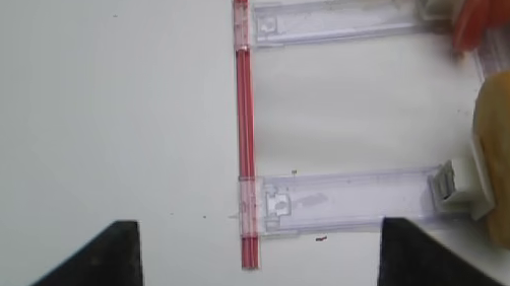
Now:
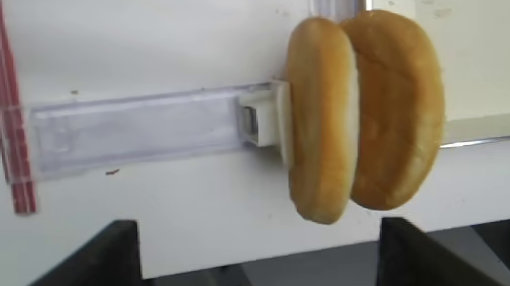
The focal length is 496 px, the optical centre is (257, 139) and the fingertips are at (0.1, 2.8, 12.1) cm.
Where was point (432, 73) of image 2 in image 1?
out of view
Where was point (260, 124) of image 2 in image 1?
[456, 172]
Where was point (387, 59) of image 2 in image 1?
out of view
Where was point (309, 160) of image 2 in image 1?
[508, 177]
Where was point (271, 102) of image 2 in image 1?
[464, 154]
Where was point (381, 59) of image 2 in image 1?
out of view
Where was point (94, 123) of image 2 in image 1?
[309, 194]
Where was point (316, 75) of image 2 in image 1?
[504, 102]
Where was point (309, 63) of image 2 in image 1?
[497, 95]
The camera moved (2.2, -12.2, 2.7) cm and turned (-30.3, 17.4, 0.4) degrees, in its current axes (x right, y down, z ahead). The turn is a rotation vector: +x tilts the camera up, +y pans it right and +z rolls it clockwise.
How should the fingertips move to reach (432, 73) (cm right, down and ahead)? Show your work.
Same point in image 1: out of view, so can't triangulate
Depth by eye ≈ 19.2 cm
Right of the camera = (x − centre x) × depth / focal length = (432 − 257) × 19.2 / 496 = 6.8 cm
Down from the camera = (y − centre y) × depth / focal length = (73 − 139) × 19.2 / 496 = -2.6 cm
From the fingertips = (right, down, depth) − fingertips = (6.8, -2.6, 19.2) − (0.1, 2.8, 12.1) = (6.7, -5.4, 7.1) cm
Would the fingertips close on that exact spot? no
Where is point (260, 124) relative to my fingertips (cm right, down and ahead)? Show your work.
Same point in image 1: (456, 172)
Lens distortion: small
Without the rotation = (456, 172) rotated by (30.3, -17.4, -0.4) degrees = (304, -103)
Shift in y = -103 − 124 = -227 px
Pixels from centre = -103 − 139 = -242 px
Depth = (focal length × move down − pixels from centre × move ahead) / shift = (496 × (-12.2) − (-242) × 2.7) / (-227) = (-6051.2 − (-653.4)) / (-227) = -5397.8 / (-227) = 23.8 cm
Right of the camera = (x − centre x) × depth / focal length = (260 − 257) × 23.8 / 496 = 0.1 cm
Down from the camera = (y − centre y) × depth / focal length = (124 − 139) × 23.8 / 496 = -0.7 cm
From the fingertips = (right, down, depth) − fingertips = (0.1, -0.7, 23.8) − (0.1, 2.8, 12.1) = (0.0, -3.5, 11.7) cm
Would the fingertips close on that exact spot? no
